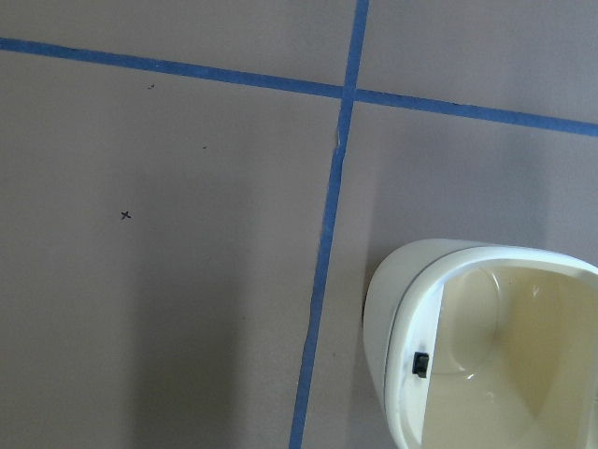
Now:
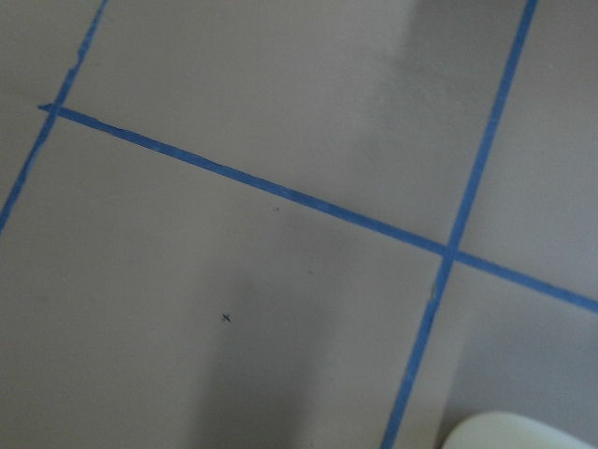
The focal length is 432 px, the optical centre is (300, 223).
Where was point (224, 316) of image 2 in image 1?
[123, 214]
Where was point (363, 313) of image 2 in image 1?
[270, 177]
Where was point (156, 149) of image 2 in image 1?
out of view
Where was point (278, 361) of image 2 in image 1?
[194, 246]
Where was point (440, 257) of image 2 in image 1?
[339, 100]
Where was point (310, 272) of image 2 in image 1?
[205, 147]
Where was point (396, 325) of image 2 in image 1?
[306, 182]
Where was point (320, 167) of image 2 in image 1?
[189, 28]
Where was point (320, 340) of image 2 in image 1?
[232, 215]
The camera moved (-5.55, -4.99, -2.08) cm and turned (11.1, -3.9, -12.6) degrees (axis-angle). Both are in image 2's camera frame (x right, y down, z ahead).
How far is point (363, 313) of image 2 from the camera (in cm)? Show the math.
Match in image 1: (270, 177)
Lens distortion: small
With the camera's turn undone = (270, 177) rotated by (-11.1, 3.9, 12.6) degrees = (301, 258)
Parallax in x = 301 - 363 = -62 px
Pixels from centre = 301 - 300 = 1 px
Depth = (focal length · move right - pixels from centre · move ahead) / parallax = (432 · (-5.55) - 1 · (-2.08)) / (-62) = (-2397.6 - (-2.08)) / (-62) = -2395.52 / (-62) = 38.6 cm
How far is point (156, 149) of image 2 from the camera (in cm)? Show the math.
Match in image 1: out of view, so can't triangulate
Depth ≈ 41.5 cm
